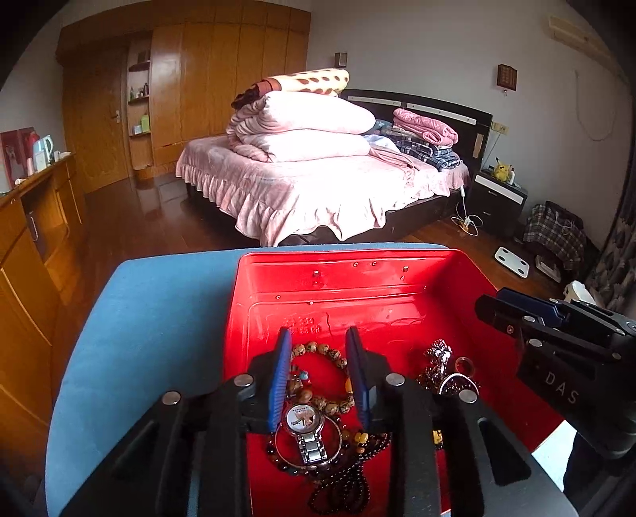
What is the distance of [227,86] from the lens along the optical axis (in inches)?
92.63

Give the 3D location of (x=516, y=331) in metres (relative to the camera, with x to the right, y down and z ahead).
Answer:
(0.114, 0.034, 0.103)

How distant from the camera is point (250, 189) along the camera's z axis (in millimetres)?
929

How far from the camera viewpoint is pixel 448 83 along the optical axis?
1609mm

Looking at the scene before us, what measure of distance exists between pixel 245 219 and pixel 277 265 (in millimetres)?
819

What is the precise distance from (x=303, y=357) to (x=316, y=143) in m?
1.01

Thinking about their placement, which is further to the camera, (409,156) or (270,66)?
(270,66)

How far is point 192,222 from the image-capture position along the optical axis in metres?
1.57

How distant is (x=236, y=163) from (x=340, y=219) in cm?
55.9

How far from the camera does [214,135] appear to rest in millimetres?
2660

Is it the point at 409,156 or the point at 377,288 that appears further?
the point at 409,156

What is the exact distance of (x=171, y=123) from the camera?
218.8 centimetres

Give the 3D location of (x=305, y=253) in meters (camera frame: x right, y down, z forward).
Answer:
(-0.012, -0.017, 0.228)

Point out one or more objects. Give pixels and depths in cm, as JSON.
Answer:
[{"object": "blue cloth", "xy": [159, 302], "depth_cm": 24.3}]

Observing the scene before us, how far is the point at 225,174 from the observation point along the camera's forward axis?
43.18 inches

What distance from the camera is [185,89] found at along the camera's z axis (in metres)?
2.03

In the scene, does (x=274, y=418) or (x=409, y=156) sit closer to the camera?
(x=274, y=418)

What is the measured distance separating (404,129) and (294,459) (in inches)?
73.17
